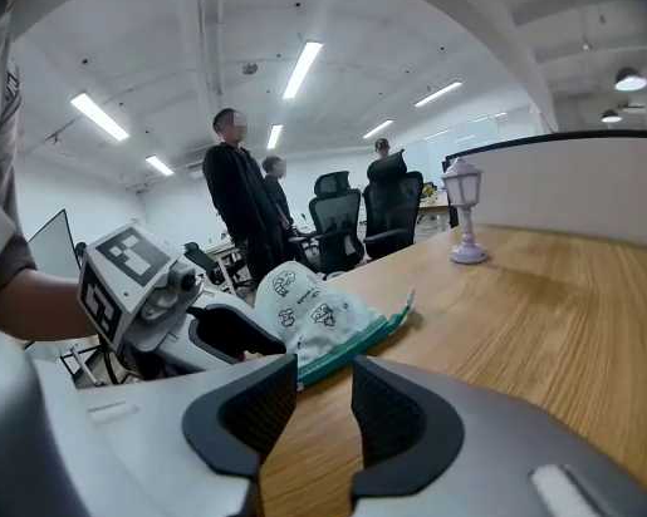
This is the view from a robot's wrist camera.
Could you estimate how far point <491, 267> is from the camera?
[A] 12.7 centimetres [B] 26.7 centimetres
[B]
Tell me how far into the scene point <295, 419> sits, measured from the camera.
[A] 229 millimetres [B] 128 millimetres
[B]
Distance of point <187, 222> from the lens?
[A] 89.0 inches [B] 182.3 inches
[B]
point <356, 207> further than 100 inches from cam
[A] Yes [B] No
[B]
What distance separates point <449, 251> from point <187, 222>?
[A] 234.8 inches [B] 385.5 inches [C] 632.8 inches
[A]
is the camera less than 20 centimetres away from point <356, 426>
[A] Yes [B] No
[A]
